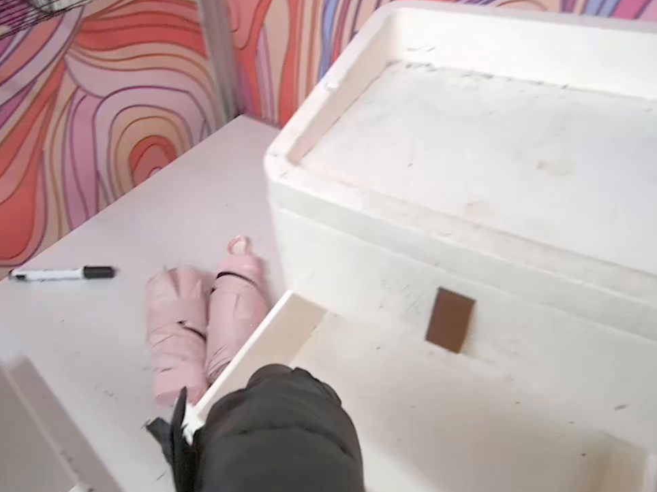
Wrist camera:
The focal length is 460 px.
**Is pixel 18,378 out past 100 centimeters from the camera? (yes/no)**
no

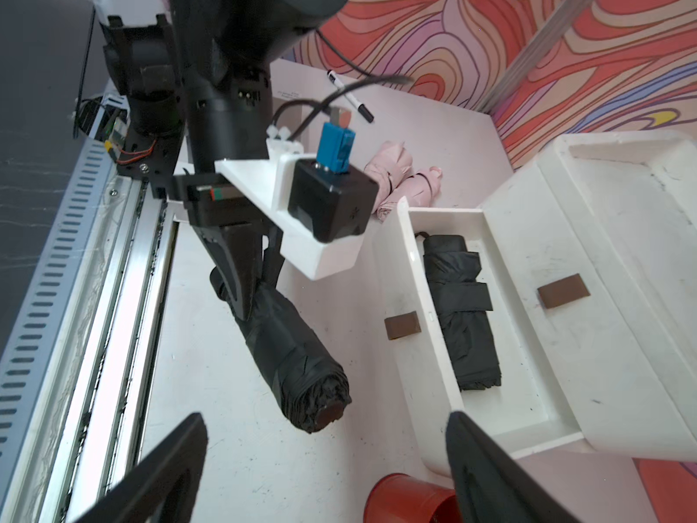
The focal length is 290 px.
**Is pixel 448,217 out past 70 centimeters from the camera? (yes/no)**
no

